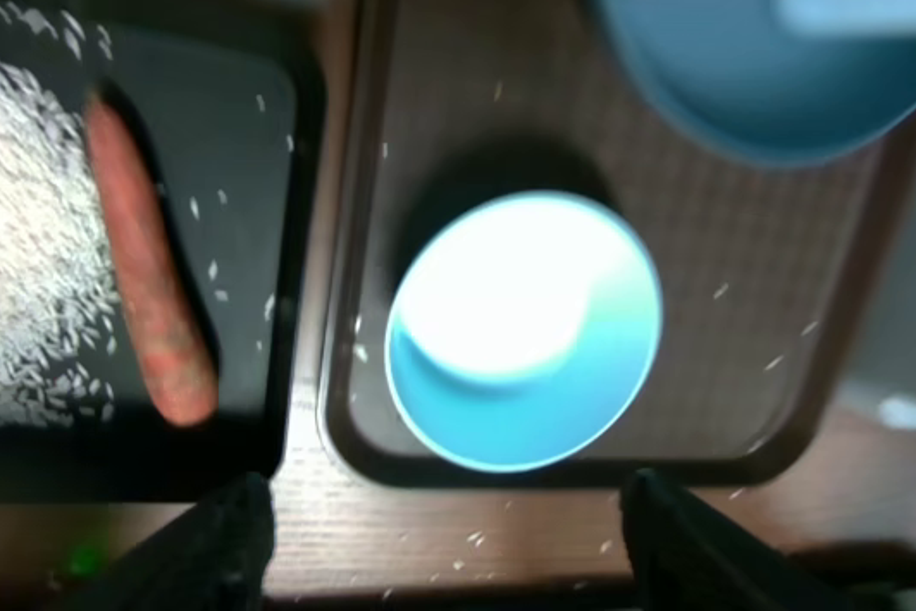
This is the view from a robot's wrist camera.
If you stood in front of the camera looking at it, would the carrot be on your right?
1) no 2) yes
2) yes
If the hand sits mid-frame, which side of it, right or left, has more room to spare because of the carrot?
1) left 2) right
2) right
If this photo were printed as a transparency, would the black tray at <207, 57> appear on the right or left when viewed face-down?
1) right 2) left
1) right
